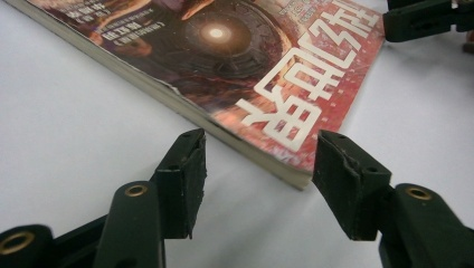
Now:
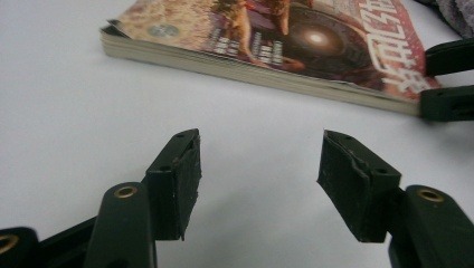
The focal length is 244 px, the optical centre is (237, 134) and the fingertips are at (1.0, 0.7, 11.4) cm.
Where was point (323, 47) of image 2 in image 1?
[213, 44]
